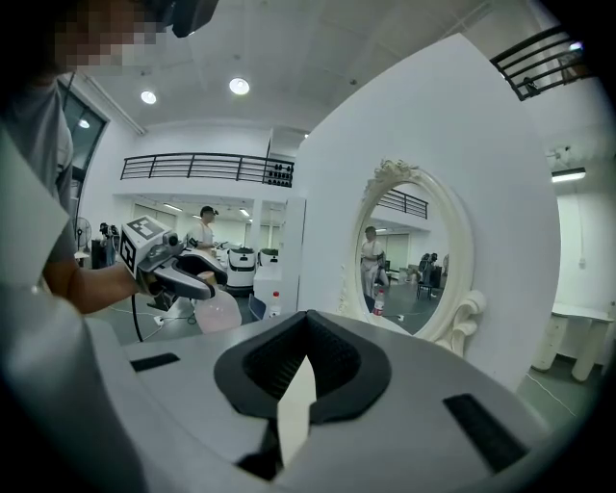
Depth of pixel column 431, row 208 from the viewer, in centimetres? Roughly is fine. 33 centimeters
Distance between pixel column 369, row 237 and pixel column 278, row 300 please
(Unit: centimetres) Roughly is fine. 58 centimeters
Work out how far pixel column 278, row 300 is from the camera's viewpoint. (Unit: centimetres) Roughly is fine. 77 centimeters
Is the camera more than 200 centimeters away from pixel column 369, row 237? no
Estimate depth: pixel column 332, row 173. (Unit: centimetres) Roughly is fine. 113 centimeters
Tell me how far it is between pixel column 332, row 173 and pixel column 313, row 189. (Unit: centimetres) Roughly is fine. 59 centimeters
